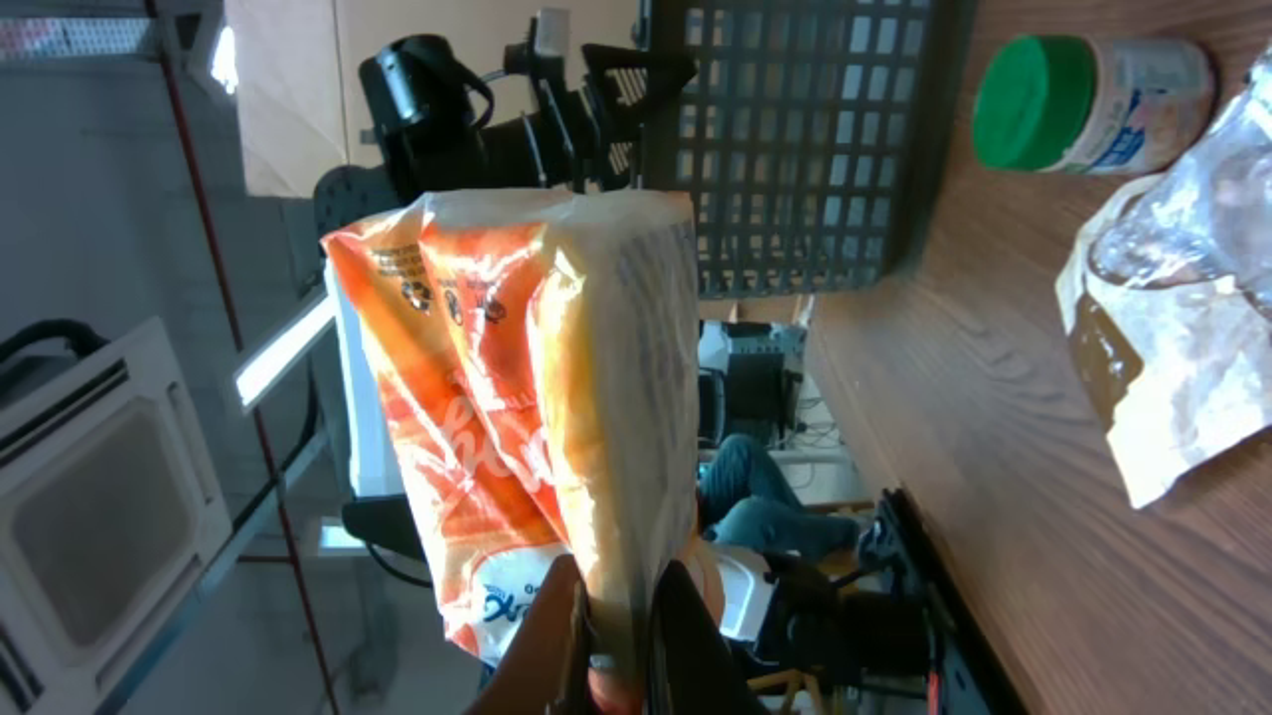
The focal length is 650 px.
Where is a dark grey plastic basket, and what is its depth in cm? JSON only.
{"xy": [784, 140], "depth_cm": 54.7}
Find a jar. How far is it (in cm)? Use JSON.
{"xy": [1094, 106], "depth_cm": 30.8}
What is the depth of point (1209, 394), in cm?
27.7
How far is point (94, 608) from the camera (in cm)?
236.6
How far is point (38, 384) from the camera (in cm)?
227.3
